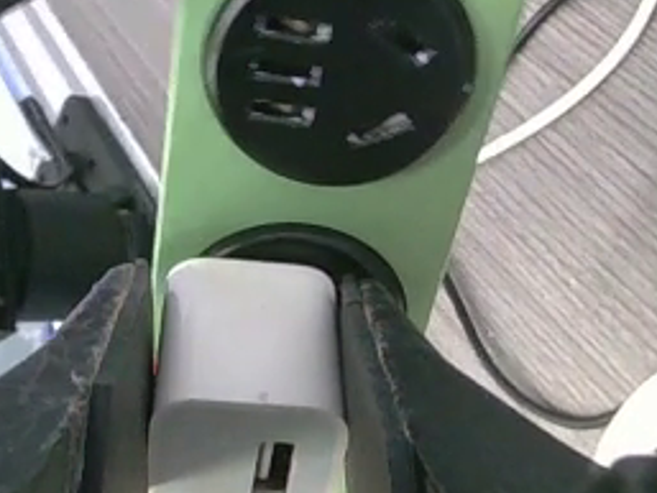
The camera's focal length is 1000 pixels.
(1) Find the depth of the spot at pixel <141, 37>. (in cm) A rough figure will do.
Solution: ~50 cm.
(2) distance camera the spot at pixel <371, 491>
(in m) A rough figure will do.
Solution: ~0.11 m.
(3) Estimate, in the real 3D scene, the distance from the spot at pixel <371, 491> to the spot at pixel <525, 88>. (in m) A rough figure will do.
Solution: ~0.23 m.
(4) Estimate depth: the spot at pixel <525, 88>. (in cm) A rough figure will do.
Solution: ~32 cm.
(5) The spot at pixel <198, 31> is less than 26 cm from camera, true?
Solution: Yes.
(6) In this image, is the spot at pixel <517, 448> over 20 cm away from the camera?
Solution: No.
